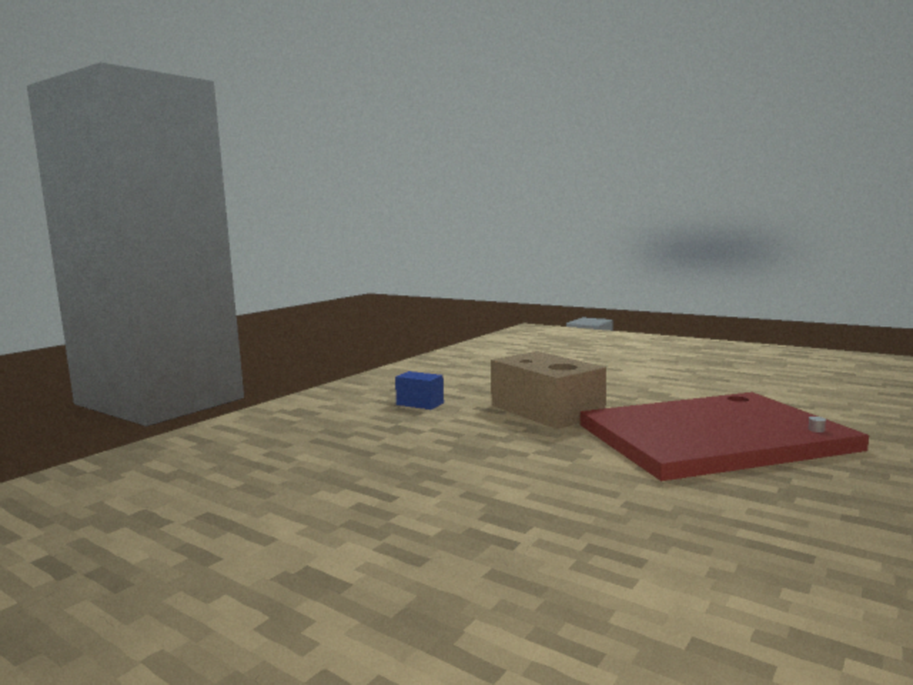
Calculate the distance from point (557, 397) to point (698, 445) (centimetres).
14.5
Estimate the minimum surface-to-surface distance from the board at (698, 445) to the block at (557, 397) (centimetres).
0.5
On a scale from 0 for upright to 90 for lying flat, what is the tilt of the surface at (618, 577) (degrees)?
90
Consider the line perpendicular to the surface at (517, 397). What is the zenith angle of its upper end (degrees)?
90
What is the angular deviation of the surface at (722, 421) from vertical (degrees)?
90
